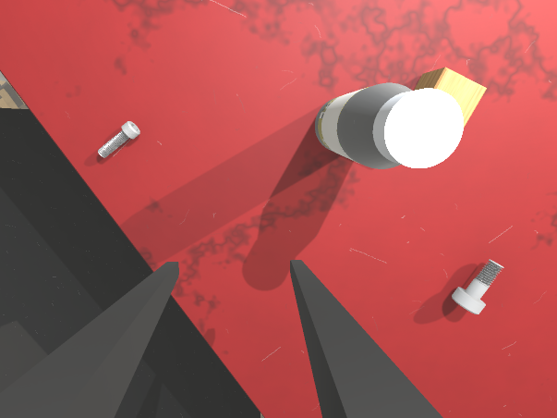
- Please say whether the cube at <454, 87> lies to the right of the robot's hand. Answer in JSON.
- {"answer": true}
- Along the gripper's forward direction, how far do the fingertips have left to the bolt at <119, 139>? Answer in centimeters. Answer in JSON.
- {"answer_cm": 10.3}
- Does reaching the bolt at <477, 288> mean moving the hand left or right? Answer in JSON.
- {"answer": "right"}
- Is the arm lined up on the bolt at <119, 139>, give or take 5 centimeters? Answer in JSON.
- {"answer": false}
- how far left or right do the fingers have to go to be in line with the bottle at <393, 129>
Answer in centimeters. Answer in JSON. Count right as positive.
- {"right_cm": 6.3}
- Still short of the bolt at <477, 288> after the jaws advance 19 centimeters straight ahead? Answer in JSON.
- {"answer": false}
